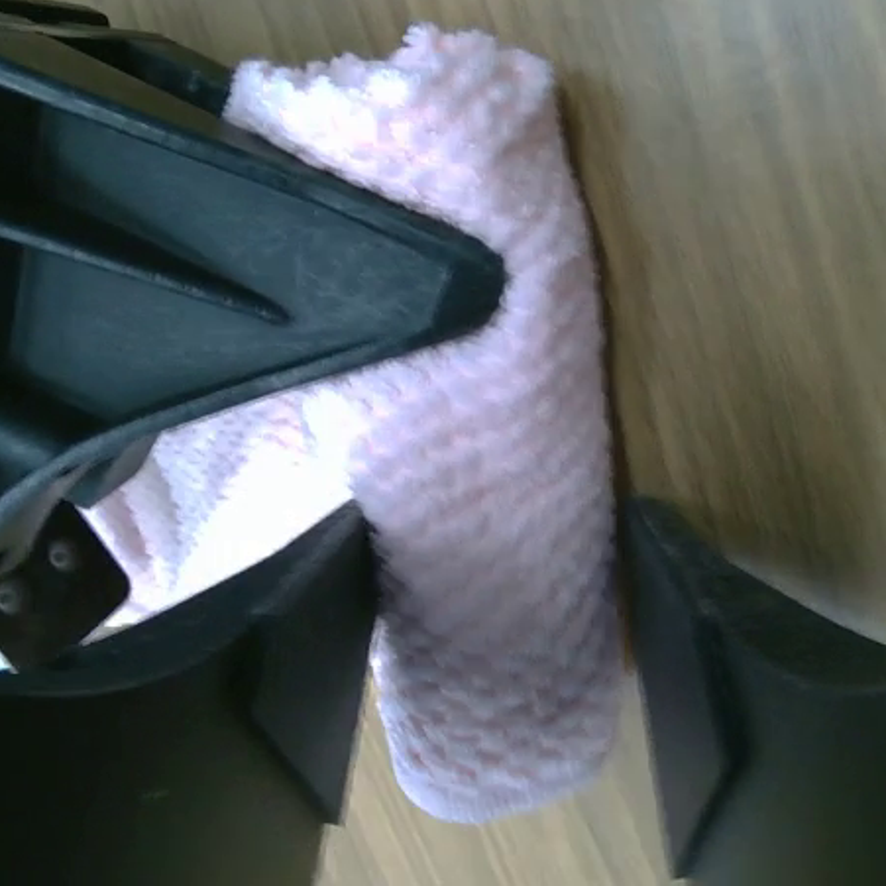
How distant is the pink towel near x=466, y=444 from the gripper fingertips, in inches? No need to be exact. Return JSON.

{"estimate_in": 1}

